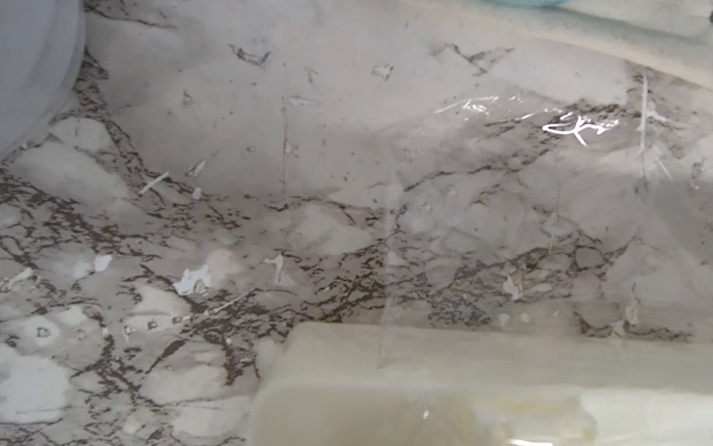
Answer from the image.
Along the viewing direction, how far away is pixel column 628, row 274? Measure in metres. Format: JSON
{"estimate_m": 0.190}
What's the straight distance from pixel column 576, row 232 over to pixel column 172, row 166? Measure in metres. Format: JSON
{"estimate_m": 0.158}
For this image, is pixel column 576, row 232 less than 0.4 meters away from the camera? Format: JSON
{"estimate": true}
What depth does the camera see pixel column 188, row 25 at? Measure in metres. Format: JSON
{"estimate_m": 0.172}
